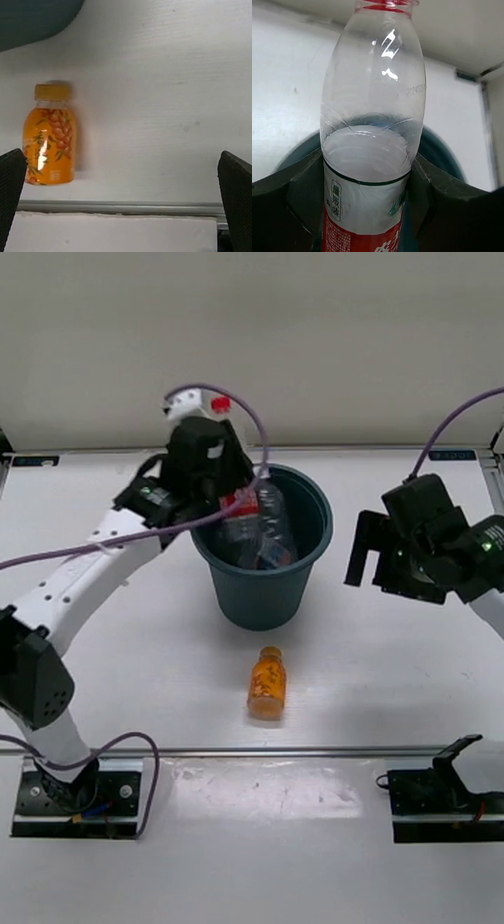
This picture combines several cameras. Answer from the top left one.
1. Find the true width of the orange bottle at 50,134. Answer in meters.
0.065
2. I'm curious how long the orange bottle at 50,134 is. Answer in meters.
0.120
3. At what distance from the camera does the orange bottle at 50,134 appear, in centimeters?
37.1
